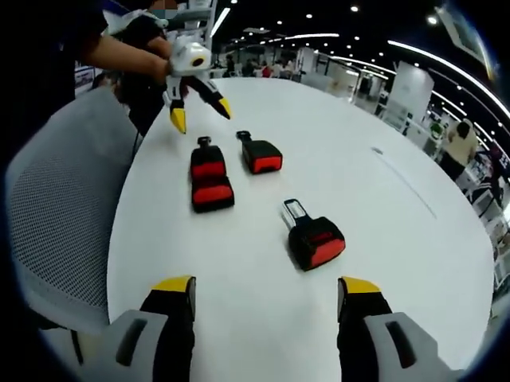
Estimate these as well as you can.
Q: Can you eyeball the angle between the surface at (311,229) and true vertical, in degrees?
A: 75 deg
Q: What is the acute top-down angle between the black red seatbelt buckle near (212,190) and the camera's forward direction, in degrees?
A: 21 deg
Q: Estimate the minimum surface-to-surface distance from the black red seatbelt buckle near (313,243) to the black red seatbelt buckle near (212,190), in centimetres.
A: 6.6 cm
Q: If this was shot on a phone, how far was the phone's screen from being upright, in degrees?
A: 44 deg
